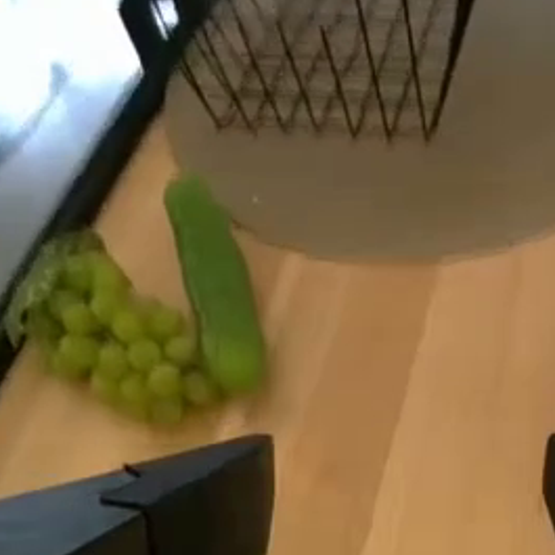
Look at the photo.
Question: Give the depth of the cucumber at <218, 285> relative to the camera. Give it in millimeters.
Answer: 378 mm.

Question: Give me the width of the cucumber at <218, 285>, please. Give it in millimeters.
Answer: 34 mm.

